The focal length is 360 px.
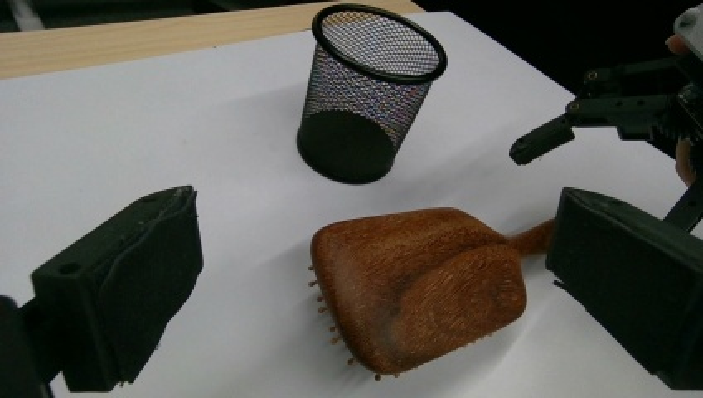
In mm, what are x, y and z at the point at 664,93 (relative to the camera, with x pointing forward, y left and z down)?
(201, -176, -60)

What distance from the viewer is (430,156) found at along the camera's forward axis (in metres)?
0.326

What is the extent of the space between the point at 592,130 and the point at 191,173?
45.5 centimetres

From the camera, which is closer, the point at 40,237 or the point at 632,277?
the point at 632,277

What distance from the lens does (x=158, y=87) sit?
294 mm

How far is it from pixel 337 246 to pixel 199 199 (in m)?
0.112

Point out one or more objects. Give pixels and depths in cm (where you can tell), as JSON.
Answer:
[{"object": "hairbrush", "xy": [423, 287], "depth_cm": 17.9}, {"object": "mesh cup", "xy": [370, 95]}]

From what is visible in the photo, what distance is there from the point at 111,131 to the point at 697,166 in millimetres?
361

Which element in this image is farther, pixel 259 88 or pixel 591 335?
pixel 259 88

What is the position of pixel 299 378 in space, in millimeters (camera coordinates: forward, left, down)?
(185, 27, 93)

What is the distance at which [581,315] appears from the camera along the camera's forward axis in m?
0.257

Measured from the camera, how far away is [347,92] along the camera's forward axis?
0.221 meters

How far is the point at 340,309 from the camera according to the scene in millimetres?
162

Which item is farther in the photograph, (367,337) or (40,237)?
(40,237)

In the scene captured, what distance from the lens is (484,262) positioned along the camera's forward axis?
0.684 ft

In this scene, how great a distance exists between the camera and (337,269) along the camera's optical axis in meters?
0.171

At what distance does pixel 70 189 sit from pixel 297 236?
141 mm

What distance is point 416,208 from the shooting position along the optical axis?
0.927ft
